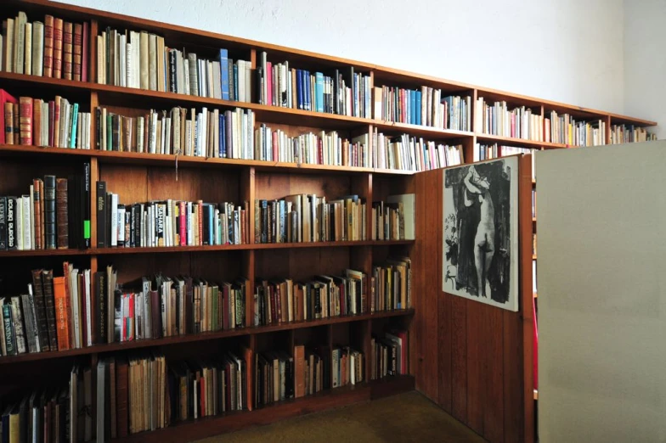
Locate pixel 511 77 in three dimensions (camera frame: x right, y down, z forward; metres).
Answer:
(1.77, -1.42, 3.69)

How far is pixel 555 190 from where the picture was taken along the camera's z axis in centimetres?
163

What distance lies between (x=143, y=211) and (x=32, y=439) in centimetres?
122

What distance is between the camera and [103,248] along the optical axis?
6.32ft

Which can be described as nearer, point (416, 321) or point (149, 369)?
point (149, 369)

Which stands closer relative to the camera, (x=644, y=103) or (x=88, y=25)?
(x=88, y=25)

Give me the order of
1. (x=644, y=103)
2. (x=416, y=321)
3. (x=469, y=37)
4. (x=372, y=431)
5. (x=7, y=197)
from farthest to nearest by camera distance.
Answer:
(x=644, y=103) → (x=469, y=37) → (x=416, y=321) → (x=372, y=431) → (x=7, y=197)

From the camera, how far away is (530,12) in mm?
3773

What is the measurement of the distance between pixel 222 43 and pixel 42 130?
106 centimetres

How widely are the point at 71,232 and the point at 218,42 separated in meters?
1.34

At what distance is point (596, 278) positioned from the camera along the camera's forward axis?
1.49m

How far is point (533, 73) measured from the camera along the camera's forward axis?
12.5ft

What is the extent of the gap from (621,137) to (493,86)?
1585mm

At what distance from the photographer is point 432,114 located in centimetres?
289

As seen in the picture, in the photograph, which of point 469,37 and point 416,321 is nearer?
point 416,321

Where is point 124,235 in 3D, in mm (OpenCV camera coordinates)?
(-1116, 75, 1998)

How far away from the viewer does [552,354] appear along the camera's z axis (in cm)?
161

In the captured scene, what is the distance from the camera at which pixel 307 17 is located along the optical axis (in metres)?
2.77

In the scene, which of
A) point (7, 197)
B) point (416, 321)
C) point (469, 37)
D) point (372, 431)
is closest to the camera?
point (7, 197)

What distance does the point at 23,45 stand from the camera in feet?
5.91

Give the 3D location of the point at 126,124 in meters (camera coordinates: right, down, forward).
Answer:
(-1.10, -0.52, 2.00)

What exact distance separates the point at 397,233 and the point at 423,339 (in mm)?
772

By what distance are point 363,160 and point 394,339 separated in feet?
4.46
